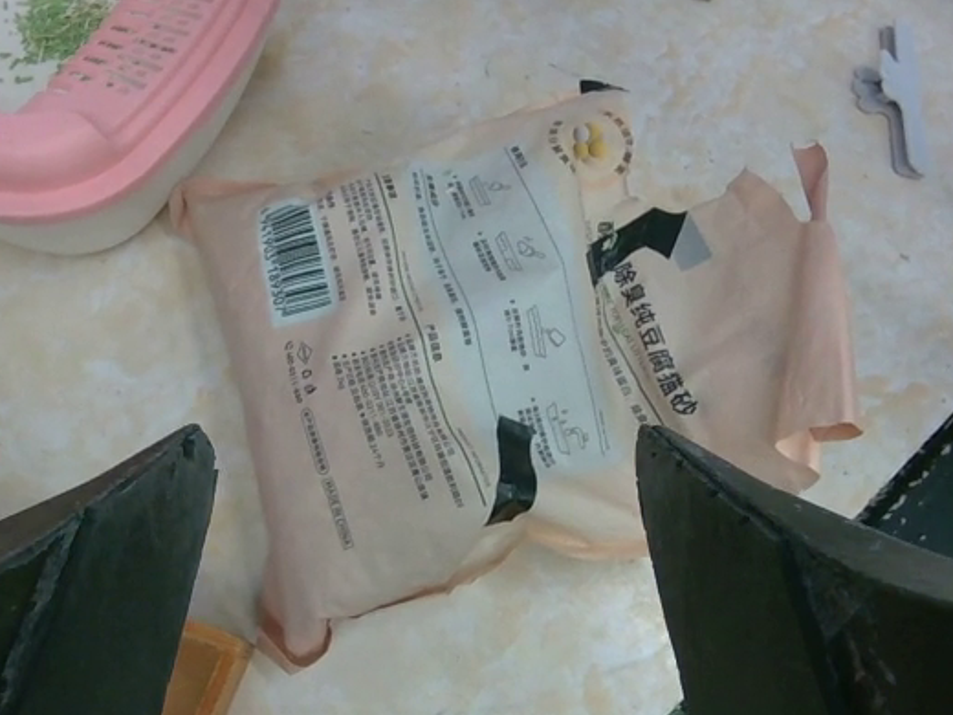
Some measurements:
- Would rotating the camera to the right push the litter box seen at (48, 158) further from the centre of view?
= yes
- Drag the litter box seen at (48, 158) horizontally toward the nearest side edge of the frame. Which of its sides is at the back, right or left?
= right
